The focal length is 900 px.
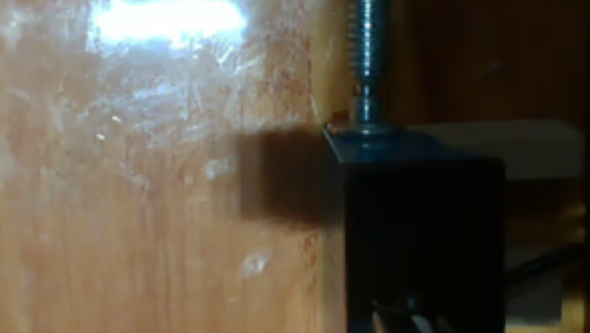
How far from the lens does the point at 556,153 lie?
0.30 meters

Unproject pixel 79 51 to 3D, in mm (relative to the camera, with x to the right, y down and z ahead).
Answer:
(-73, -39, 304)

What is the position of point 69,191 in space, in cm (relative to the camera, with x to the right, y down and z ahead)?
(-7.9, 0.9, 31.5)

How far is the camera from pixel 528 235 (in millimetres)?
327

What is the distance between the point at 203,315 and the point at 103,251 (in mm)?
43

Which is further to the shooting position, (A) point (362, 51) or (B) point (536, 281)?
(B) point (536, 281)

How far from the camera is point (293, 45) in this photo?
30.8 centimetres

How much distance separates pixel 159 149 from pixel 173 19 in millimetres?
45

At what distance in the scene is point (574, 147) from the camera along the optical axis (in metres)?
0.30

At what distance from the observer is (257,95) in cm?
31.1

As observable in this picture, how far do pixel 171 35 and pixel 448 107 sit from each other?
0.10m

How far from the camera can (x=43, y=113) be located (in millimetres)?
308

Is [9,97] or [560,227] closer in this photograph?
[9,97]

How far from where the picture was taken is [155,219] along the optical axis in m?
0.32

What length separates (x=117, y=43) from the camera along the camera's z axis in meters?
0.30

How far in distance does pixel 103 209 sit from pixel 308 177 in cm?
7.3

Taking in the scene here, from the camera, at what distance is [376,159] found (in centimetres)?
24.1

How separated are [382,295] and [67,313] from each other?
5.28 inches

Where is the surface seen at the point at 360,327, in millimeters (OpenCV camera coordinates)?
(17, 43, 242)

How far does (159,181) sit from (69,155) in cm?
3.2

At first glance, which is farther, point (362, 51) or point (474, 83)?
point (474, 83)
